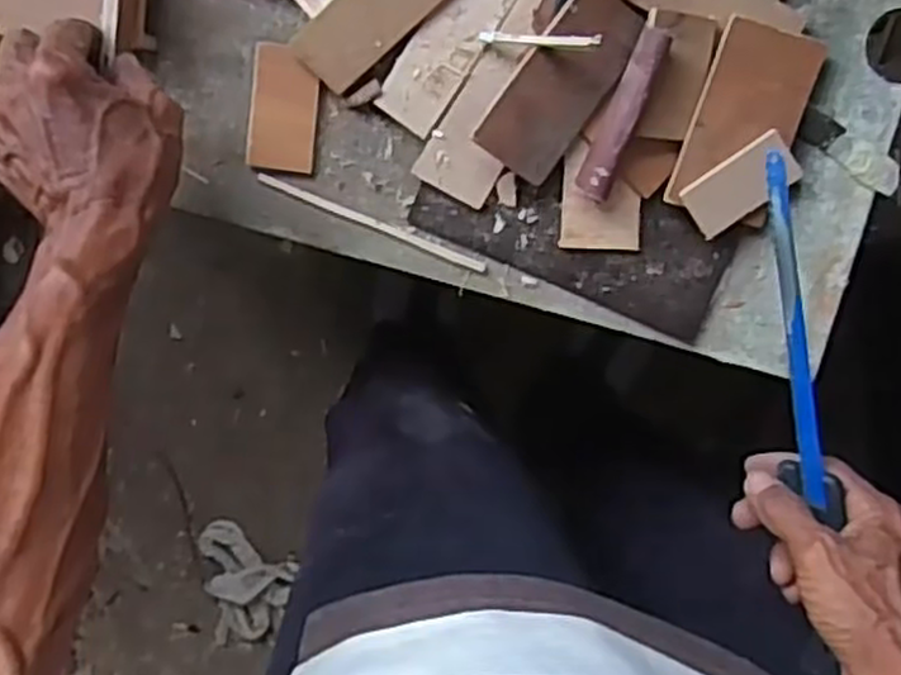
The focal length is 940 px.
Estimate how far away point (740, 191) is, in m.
0.539
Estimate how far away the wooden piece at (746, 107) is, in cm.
53.8
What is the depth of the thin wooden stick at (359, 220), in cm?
56.5
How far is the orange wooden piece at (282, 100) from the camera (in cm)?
55.2
